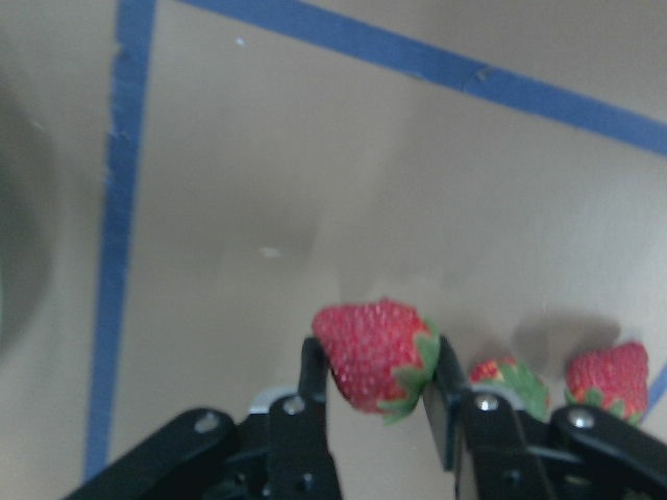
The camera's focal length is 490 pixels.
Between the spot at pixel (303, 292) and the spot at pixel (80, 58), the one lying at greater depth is the spot at pixel (303, 292).
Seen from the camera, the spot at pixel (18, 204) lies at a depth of 14.9 centimetres.
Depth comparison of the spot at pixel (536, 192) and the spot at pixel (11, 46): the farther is the spot at pixel (536, 192).
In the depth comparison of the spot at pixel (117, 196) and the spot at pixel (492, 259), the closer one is the spot at pixel (117, 196).
